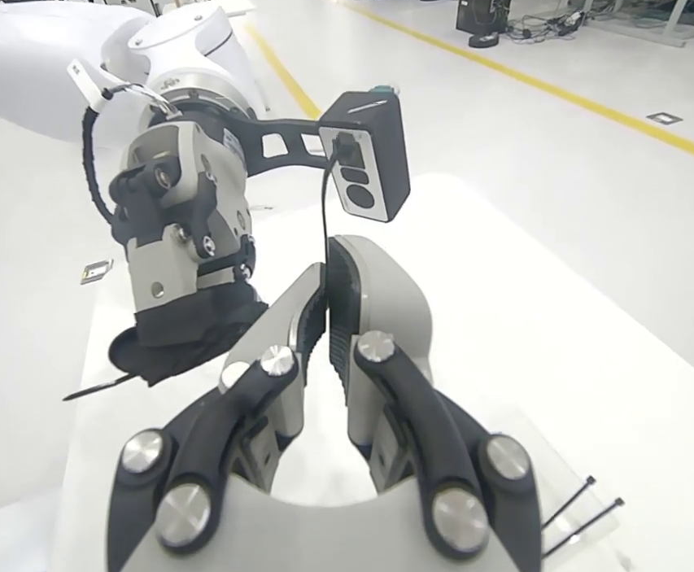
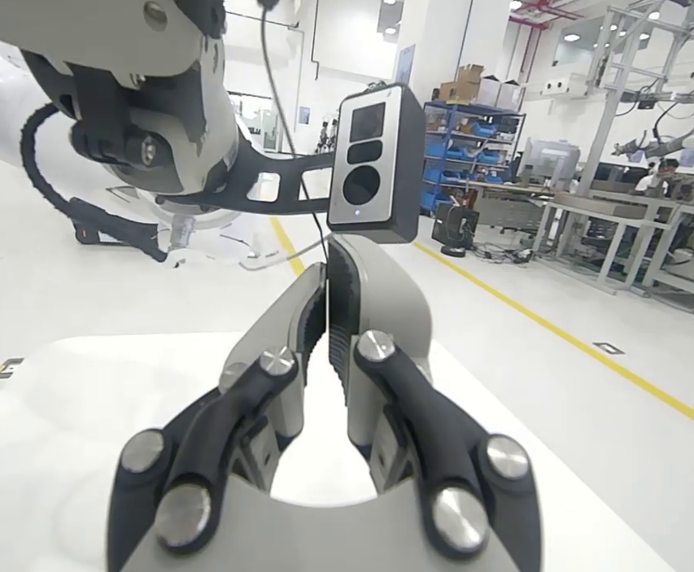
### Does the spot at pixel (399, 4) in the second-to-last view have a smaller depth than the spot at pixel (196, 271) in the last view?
No.

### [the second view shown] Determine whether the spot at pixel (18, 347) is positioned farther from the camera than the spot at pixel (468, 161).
No.

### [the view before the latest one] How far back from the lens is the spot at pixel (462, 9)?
333.2 centimetres.

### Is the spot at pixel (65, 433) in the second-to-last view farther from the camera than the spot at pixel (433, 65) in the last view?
No.

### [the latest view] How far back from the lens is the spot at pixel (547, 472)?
41.8 centimetres.

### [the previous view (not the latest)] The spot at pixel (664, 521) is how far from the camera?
30.0 centimetres.

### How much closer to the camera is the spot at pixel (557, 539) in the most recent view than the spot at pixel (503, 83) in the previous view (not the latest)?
217.2 centimetres.

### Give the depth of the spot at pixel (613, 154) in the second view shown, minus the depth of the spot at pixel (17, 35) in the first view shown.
339.1 centimetres.

